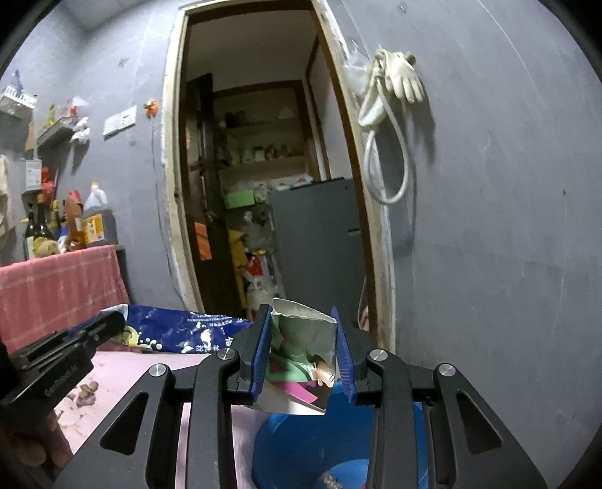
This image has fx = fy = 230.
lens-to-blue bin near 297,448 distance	1.0 ft
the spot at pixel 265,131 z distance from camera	6.4 ft
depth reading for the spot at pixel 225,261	5.1 ft
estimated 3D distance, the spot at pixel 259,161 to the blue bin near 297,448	6.7 ft
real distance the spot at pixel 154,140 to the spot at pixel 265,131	4.9 ft
